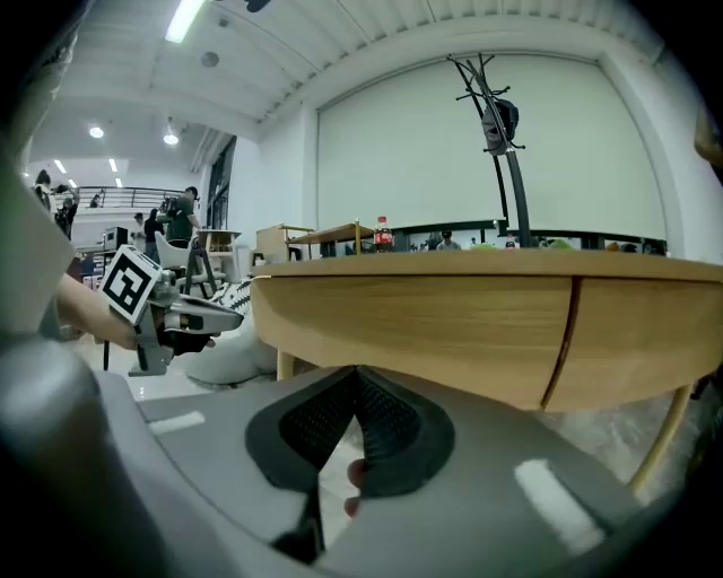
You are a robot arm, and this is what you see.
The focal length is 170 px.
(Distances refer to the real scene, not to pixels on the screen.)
Pixel 231,324 and pixel 235,151 sit about 436 cm from each other.
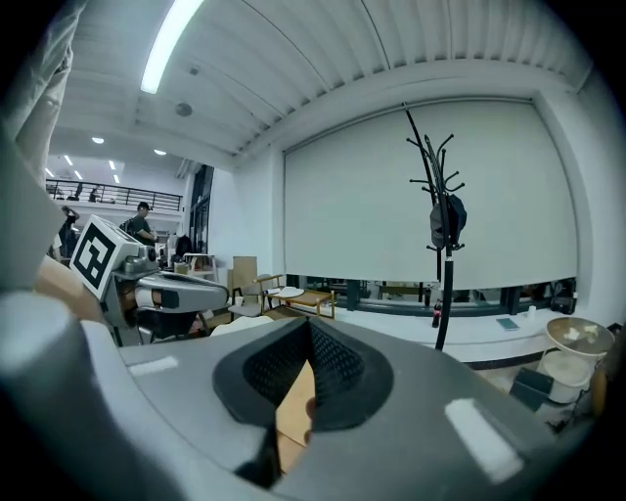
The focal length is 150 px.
Pixel 249,204 and pixel 290,253 sit about 99 cm from each other.
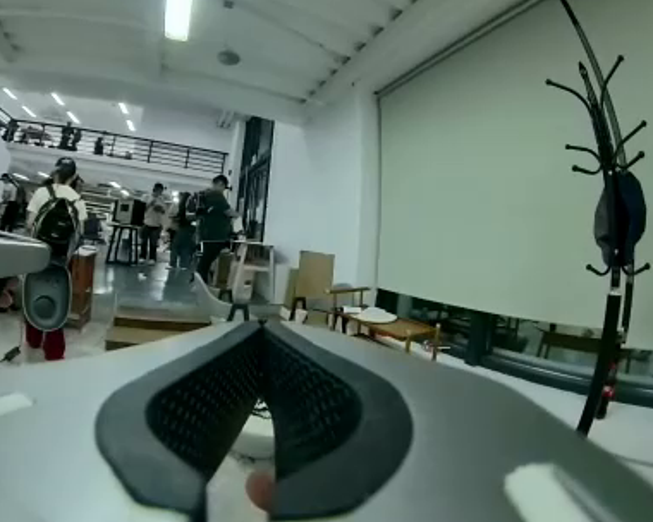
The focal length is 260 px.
Pixel 97,224 and pixel 296,2 sit about 464 cm from each other.
